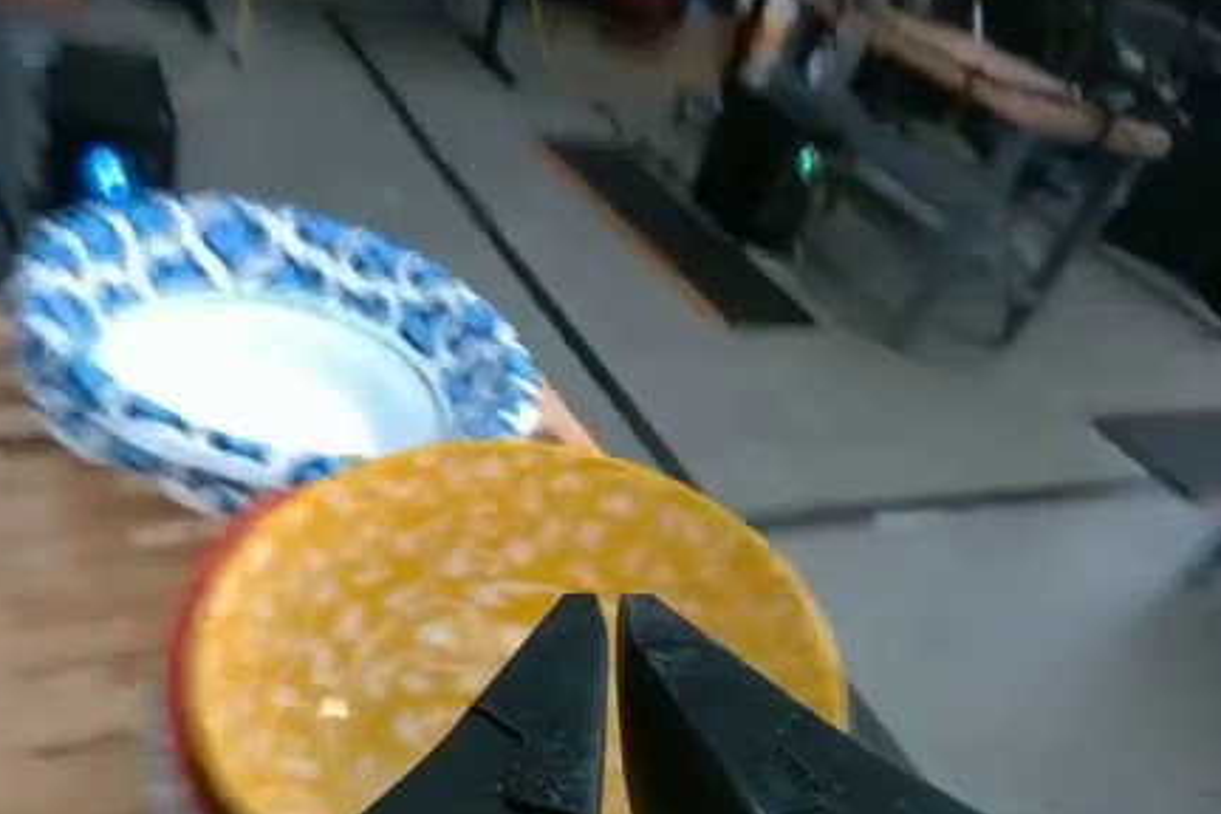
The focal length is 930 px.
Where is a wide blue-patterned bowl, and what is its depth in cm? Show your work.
Position in the image: (255, 349)
Opposite edges: (21, 376), (498, 314)
Span in the image = √((498 - 21)² + (376 - 314)²) = 481 px
Real span ≈ 18.0 cm
Depth = focal length · real span / span in the image = 930 · 18.0 / 481 = 34.8 cm
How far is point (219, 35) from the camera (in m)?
3.710
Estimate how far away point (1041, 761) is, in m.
1.779
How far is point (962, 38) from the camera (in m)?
3.216
